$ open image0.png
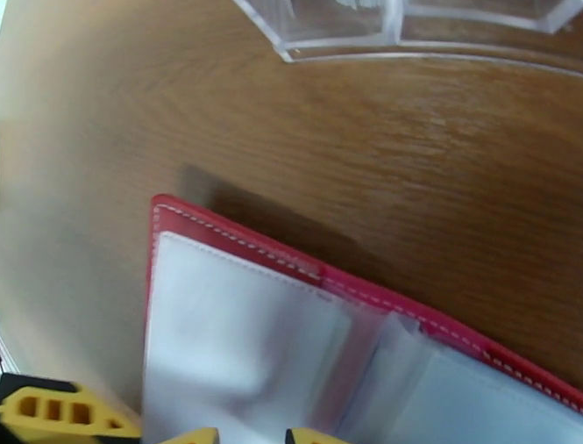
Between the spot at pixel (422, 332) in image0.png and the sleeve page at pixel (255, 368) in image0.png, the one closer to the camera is the spot at pixel (422, 332) in image0.png.
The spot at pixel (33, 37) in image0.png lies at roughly twenty-one centimetres from the camera.
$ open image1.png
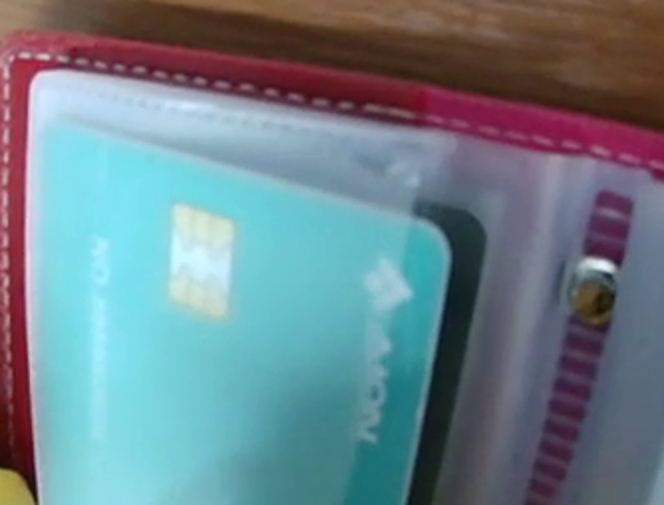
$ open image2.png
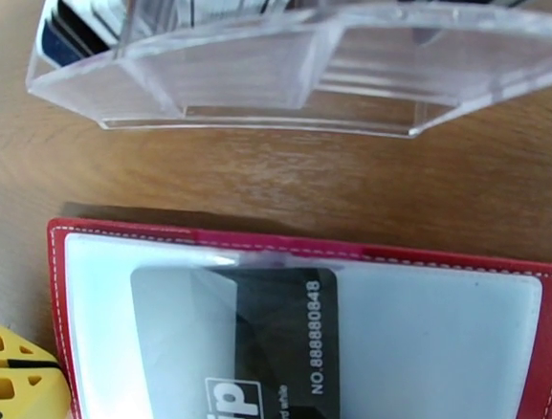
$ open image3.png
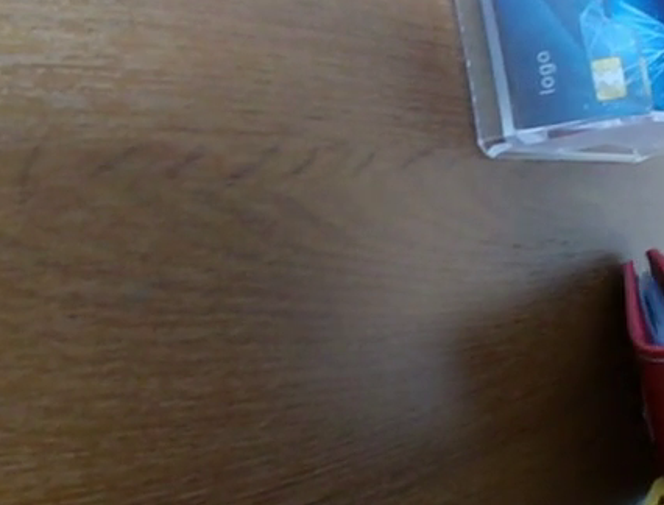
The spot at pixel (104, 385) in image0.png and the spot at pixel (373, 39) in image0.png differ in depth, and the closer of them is the spot at pixel (373, 39) in image0.png.
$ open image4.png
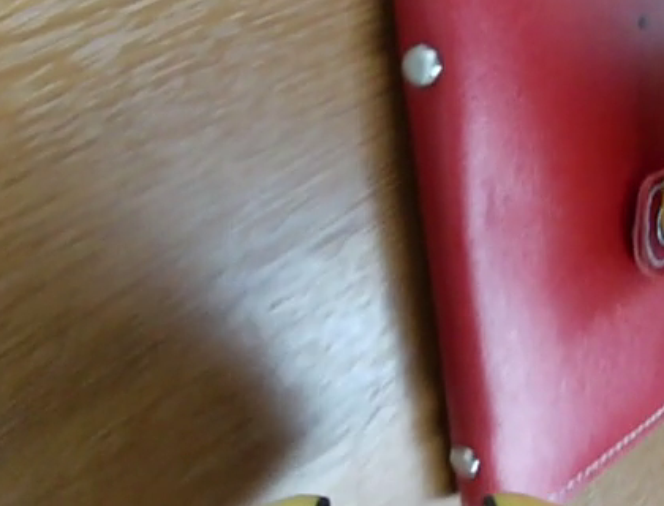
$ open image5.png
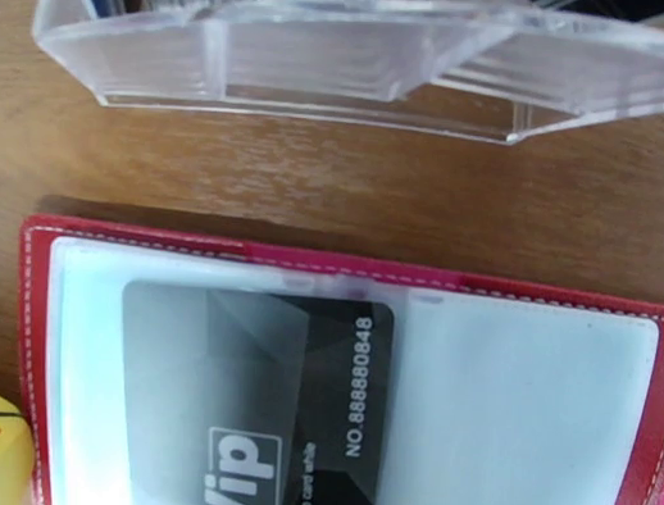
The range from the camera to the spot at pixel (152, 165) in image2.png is eleven centimetres.
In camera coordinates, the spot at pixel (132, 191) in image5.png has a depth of twelve centimetres.
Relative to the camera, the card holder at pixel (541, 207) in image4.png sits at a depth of eleven centimetres.
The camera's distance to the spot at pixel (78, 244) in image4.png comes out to nine centimetres.
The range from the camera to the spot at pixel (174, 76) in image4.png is nine centimetres.
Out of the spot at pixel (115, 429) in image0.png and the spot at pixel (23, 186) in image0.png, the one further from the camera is the spot at pixel (23, 186) in image0.png.
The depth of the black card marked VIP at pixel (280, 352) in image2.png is nine centimetres.
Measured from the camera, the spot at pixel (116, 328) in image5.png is eleven centimetres away.
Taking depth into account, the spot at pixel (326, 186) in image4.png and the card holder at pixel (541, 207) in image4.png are four centimetres apart.
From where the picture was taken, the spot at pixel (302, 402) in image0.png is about nine centimetres away.
